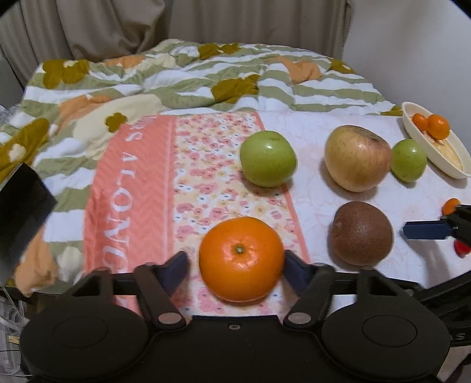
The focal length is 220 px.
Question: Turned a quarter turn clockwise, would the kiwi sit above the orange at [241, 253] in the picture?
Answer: no

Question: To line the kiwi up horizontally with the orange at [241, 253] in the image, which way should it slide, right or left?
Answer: left

